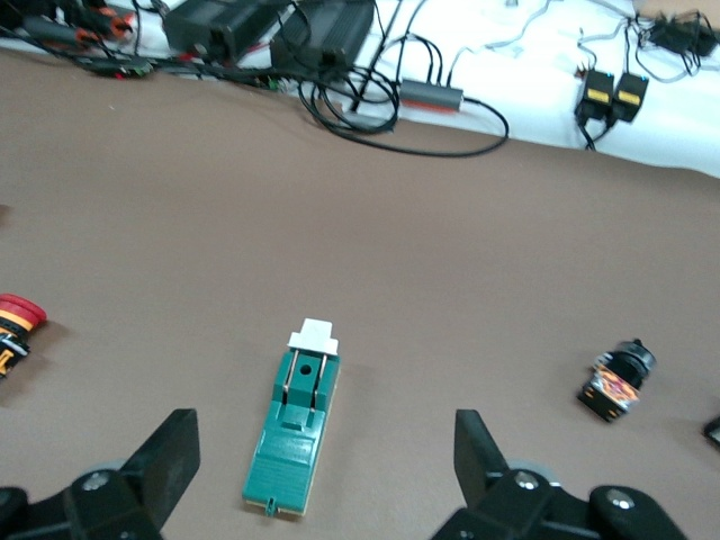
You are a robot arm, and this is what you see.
1. distance camera the load switch near (295,432)
About 31.6 cm from the camera.
2. how far away is point (52,161) from the camera in this shot
That's 52.5 cm.
3. Identify whichever of point (671,234) and point (357,63) lies farther from the camera.
Point (357,63) is further away.
